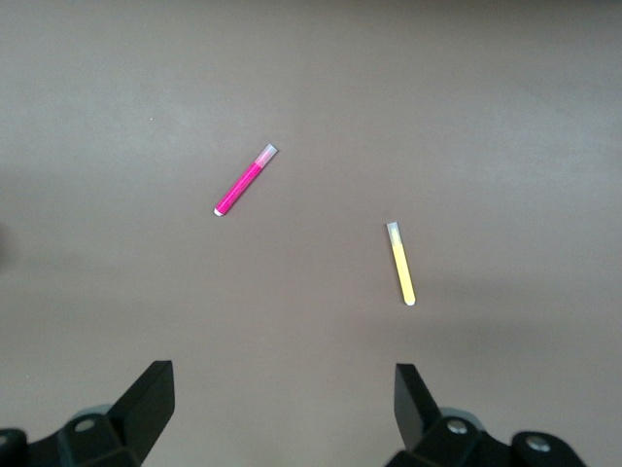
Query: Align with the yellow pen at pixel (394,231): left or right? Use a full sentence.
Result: In this image, the yellow pen at pixel (394,231) sits on the gripper's right.
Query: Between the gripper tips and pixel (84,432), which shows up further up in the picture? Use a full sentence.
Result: In the picture, the gripper tips appear further up.
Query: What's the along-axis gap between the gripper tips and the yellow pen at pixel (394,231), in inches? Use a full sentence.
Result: Projected onto the approach axis, the distance from the fingertips to the yellow pen at pixel (394,231) comes to 16.3 inches.
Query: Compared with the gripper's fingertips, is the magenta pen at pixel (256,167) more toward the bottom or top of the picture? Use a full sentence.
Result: The magenta pen at pixel (256,167) is closer to the top edge than the gripper's fingertips.
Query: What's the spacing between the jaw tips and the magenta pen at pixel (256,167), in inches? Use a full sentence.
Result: The gap from the gripper tips to the magenta pen at pixel (256,167) is around 17.2 inches.
